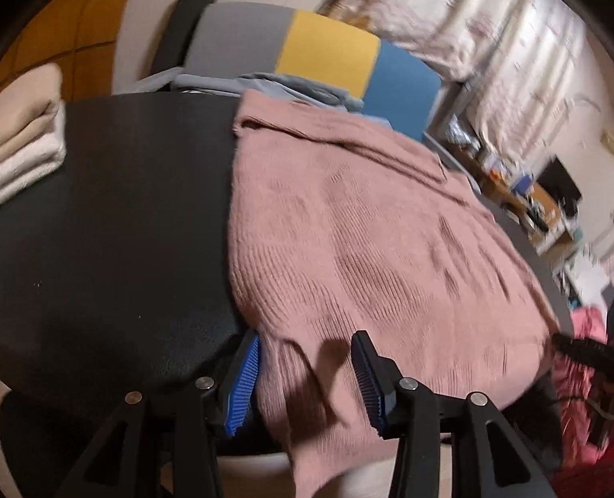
Which of the two, point column 302, row 256 or point column 284, row 68, is further from the camera? Reply in plain English.
In this photo, of point column 302, row 256 and point column 284, row 68, the more distant one is point column 284, row 68.

Compared with point column 251, row 73, is point column 225, row 302 closer to the camera? Write 1 for yes and 0 for no.
1

Need depth of point column 510, row 202 from the camera. Measure in cm. Reply in plain English.
The distance between the camera and point column 510, row 202 comes out to 127.8 cm.

Depth of point column 363, row 420 from the viewer, in cm? Reply in plain English.
The camera sees point column 363, row 420 at a depth of 10.2 cm.

